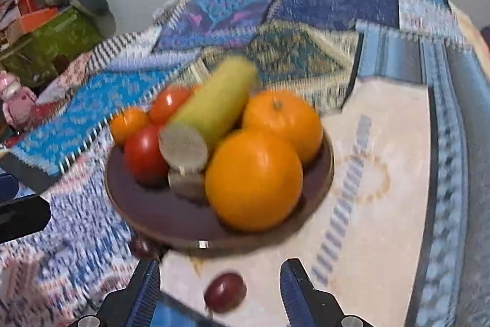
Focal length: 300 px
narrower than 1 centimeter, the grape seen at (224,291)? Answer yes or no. No
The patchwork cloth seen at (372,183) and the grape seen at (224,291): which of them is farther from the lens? The patchwork cloth
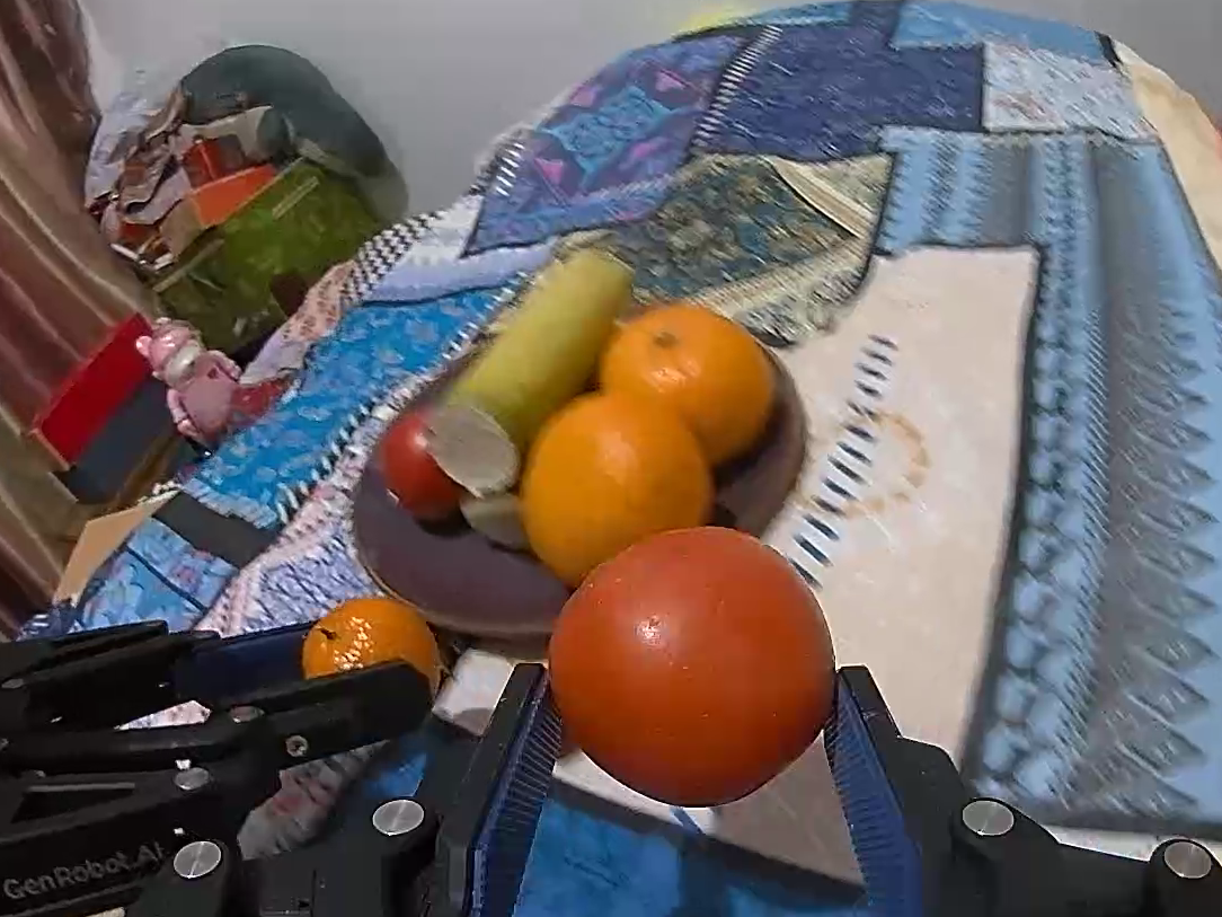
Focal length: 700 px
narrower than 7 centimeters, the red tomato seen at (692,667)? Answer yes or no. Yes
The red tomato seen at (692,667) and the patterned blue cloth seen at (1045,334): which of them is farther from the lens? The patterned blue cloth
